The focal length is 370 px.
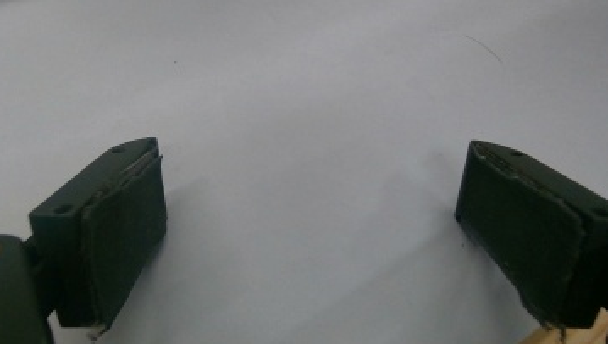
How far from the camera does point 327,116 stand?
0.126 meters

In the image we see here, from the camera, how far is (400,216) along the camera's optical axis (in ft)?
0.350

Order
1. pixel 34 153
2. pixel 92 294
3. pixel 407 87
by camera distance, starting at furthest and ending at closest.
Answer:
pixel 407 87
pixel 34 153
pixel 92 294

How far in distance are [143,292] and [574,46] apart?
0.183 meters

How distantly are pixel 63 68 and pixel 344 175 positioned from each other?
0.365 ft

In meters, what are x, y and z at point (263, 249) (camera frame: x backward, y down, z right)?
(-0.099, 0.021, -0.011)

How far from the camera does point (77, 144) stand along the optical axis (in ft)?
0.374

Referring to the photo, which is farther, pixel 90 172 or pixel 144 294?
pixel 144 294

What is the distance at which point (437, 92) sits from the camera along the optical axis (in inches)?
5.32

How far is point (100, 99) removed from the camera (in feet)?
0.411

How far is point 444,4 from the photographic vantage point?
16.6 centimetres

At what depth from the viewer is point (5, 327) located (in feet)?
0.135

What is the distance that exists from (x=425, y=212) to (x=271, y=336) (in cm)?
5.5

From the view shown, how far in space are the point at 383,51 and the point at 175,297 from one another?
4.54 inches

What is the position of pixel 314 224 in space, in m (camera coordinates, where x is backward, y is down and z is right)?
(-0.104, 0.015, 0.003)

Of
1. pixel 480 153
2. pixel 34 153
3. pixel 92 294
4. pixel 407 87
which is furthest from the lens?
pixel 407 87

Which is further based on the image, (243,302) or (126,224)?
(243,302)

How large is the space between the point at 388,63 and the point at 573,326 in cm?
10.4

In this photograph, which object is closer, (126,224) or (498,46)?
(126,224)

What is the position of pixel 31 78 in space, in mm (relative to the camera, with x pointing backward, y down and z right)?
(-129, -34, -100)

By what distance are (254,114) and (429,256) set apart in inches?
2.76

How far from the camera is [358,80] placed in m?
0.136

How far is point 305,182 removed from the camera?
0.365 ft
